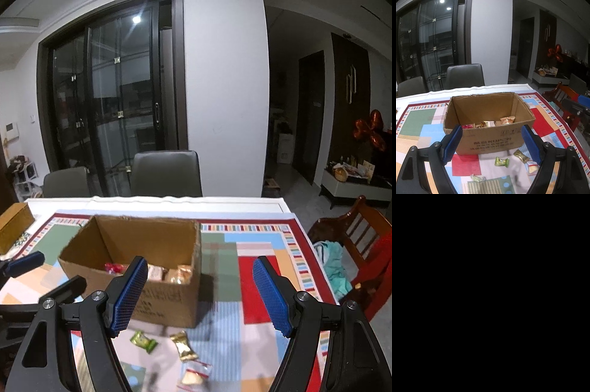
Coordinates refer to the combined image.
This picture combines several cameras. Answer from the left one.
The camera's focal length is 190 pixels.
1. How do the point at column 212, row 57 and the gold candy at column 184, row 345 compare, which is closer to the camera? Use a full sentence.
For the point at column 212, row 57 versus the gold candy at column 184, row 345, closer to the camera is the gold candy at column 184, row 345.
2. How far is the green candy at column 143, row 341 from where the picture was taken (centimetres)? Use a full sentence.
The green candy at column 143, row 341 lies at roughly 24 cm from the camera.
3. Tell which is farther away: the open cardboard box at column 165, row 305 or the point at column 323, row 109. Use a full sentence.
Looking at the open cardboard box at column 165, row 305 and the point at column 323, row 109, the one further back is the point at column 323, row 109.
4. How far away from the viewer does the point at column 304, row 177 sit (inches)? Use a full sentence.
The point at column 304, row 177 is at a depth of 107 in.
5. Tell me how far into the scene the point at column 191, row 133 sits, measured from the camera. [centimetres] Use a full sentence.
The distance from the camera to the point at column 191, row 133 is 133 cm.
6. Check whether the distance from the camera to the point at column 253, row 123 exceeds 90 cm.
yes
